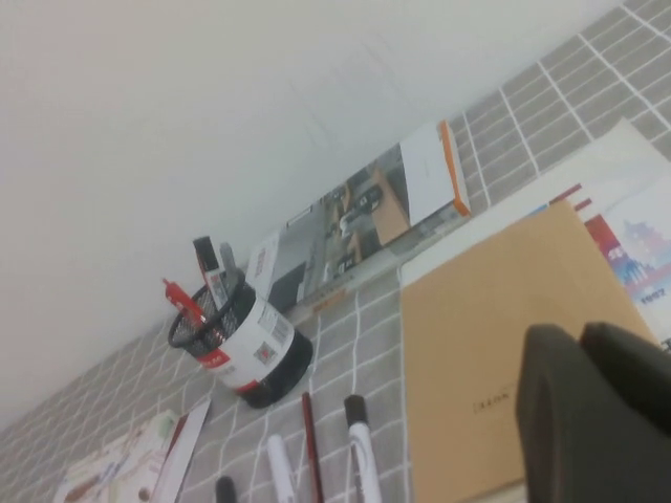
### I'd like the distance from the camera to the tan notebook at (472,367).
38 centimeters

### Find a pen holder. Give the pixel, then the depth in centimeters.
(246,351), 54 centimeters

